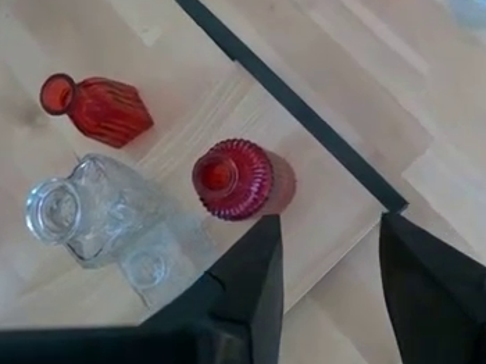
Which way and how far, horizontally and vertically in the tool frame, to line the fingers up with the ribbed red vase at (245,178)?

Left 3.5 centimetres and down 5.9 centimetres.

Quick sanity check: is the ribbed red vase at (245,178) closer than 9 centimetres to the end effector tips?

Nope.

